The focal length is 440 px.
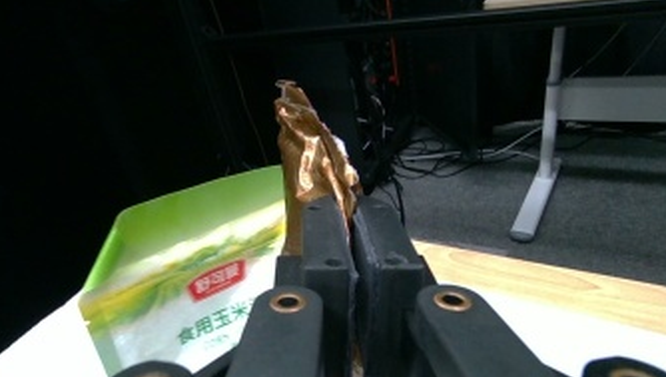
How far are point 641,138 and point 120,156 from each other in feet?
6.440

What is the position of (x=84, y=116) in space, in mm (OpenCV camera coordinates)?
(-677, -196, 1145)

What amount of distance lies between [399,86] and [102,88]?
4.308ft

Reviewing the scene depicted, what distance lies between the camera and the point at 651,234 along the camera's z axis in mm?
1366

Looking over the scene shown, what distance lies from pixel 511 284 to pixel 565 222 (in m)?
1.201

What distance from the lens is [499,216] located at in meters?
1.555

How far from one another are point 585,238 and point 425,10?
0.997m

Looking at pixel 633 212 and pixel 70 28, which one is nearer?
pixel 70 28

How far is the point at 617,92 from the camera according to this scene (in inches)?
56.85

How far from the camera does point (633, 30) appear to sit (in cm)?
156.3

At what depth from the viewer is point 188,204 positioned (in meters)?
0.242

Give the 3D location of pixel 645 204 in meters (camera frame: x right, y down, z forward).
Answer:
(1.027, 0.054, 1.481)

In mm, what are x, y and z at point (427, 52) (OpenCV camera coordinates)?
(393, -567, 1856)

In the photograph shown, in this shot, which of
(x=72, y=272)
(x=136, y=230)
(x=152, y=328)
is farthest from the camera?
(x=72, y=272)

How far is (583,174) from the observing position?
1682mm

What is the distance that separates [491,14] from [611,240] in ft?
2.788

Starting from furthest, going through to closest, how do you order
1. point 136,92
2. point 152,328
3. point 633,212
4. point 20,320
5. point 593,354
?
point 633,212 → point 136,92 → point 20,320 → point 593,354 → point 152,328

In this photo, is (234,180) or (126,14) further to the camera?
(126,14)

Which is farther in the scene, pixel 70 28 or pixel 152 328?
pixel 70 28

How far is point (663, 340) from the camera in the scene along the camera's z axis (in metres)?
0.334

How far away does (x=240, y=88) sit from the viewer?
1.488 metres

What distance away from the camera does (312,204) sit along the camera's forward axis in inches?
4.21

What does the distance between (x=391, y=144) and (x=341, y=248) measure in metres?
1.907
